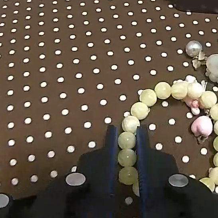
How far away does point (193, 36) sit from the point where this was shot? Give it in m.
About 0.171m
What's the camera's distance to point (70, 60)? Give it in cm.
About 16.7cm
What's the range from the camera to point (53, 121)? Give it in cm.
About 14.6cm
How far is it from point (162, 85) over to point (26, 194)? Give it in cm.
About 10.1cm
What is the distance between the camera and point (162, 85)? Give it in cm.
About 14.5cm
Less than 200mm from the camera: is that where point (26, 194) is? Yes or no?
Yes
